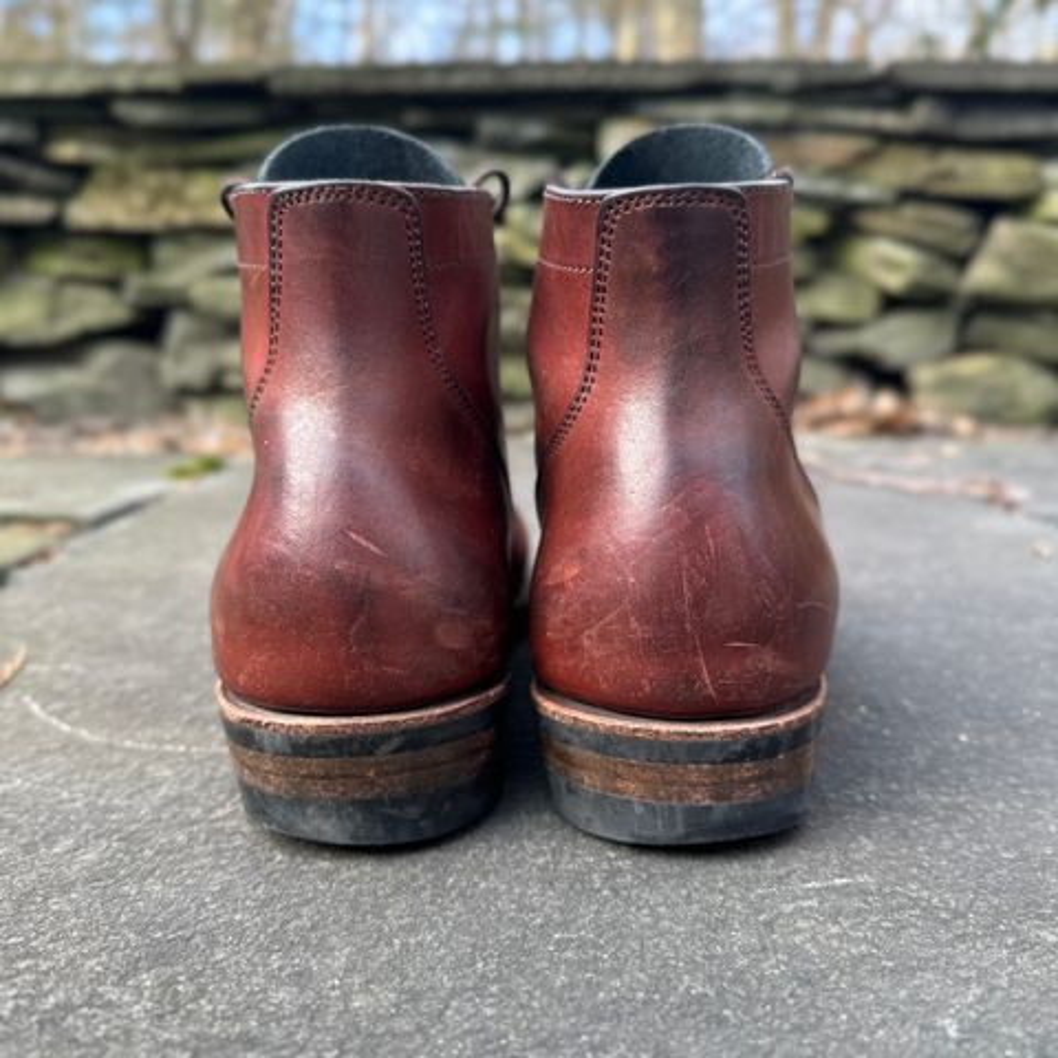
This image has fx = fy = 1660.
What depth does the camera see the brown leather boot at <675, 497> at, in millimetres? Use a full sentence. The estimated depth of the brown leather boot at <675, 497> from the camera is 418 mm.
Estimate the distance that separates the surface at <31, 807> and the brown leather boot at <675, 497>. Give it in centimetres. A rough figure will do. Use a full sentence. The surface at <31, 807> and the brown leather boot at <675, 497> sit about 20 cm from each other.
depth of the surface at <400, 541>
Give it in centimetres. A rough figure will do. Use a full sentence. The surface at <400, 541> appears at a camera distance of 42 cm.
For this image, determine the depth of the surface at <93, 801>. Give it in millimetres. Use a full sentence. The camera is separated from the surface at <93, 801> by 457 mm.
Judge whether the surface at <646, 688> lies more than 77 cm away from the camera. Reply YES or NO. NO
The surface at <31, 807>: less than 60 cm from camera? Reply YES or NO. YES
